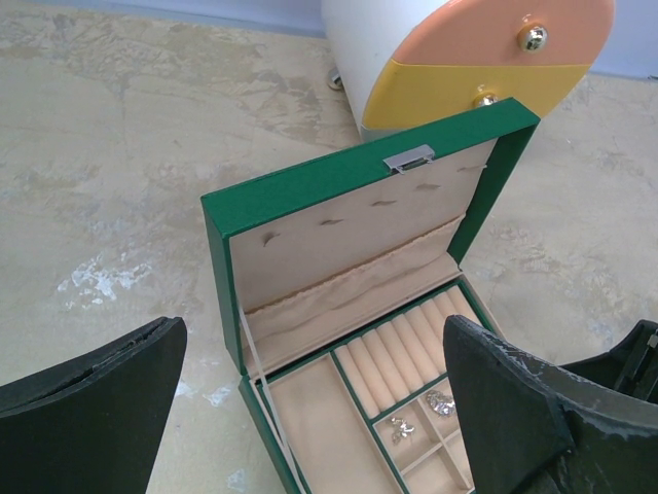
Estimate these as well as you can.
Is the spot at x=430, y=363 nearer than 6.9 inches to the camera or not?
a: No b: Yes
Answer: a
At what distance from the camera does the spot at x=65, y=465 appear?
a: 6.7 inches b: 3.2 inches
Answer: b
Distance from camera to the spot at x=625, y=187 minus distance to the spot at x=278, y=120: what is it?
a: 1.9 inches b: 1.0 inches c: 3.8 inches
Answer: c
Where along the depth axis is the spot at x=655, y=213, counting from the camera?
a: 39.0 inches b: 63.6 inches c: 14.7 inches d: 24.0 inches
Answer: d
Depth estimate for the spot at x=35, y=381, please.
a: 7.3 inches b: 3.5 inches
Answer: b
The spot at x=112, y=172 is less than 30 inches from camera, true?
a: No b: Yes
Answer: b
Please determine how far apart the spot at x=278, y=120 and the spot at x=625, y=187 are.
a: 11.7 inches b: 7.1 inches c: 4.2 inches d: 19.5 inches
Answer: d
